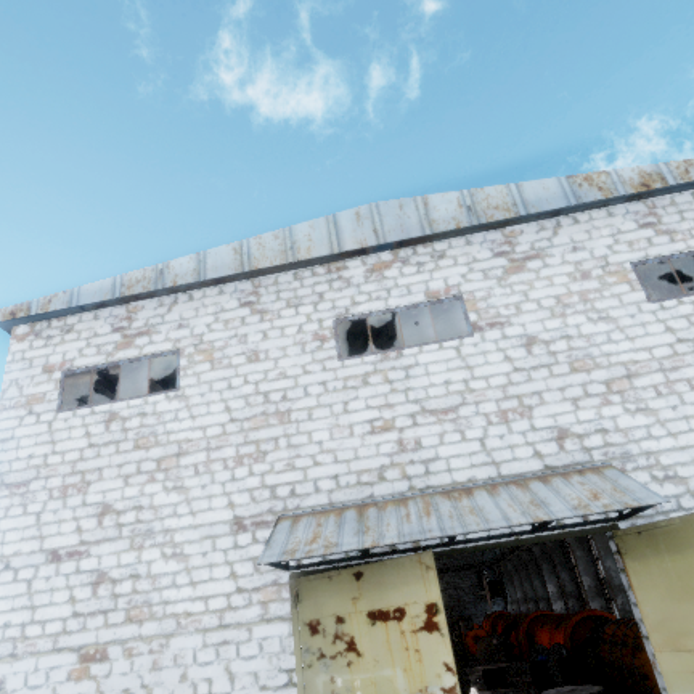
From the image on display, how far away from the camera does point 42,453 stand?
35.6 feet

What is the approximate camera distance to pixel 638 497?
7.64 m

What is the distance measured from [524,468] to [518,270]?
4.37m

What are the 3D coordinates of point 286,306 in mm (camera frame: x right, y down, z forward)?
(-1391, -918, 11766)

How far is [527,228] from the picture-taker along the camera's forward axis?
1183 centimetres

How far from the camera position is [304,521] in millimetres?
9057

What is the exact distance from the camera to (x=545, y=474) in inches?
363

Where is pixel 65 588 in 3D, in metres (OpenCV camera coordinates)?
(-5.37, 4.61, 9.48)

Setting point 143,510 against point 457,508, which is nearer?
point 457,508

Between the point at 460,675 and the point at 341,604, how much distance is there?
12.3 m

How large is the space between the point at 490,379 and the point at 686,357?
366cm

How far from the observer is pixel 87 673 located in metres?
8.75

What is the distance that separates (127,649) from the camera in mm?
8842

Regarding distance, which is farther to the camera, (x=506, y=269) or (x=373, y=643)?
(x=506, y=269)

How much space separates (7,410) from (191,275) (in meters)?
5.18

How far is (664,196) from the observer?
1173 cm

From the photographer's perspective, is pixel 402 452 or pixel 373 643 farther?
pixel 402 452

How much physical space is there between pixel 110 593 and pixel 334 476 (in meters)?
4.72

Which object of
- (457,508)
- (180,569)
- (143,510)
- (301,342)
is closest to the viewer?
(457,508)

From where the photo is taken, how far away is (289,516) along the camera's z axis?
9424 mm

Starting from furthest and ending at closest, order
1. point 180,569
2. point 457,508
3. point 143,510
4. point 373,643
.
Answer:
point 143,510 → point 180,569 → point 457,508 → point 373,643

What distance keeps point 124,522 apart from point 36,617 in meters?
2.23

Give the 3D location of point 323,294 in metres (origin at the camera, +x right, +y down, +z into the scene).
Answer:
(-0.55, -1.17, 11.76)
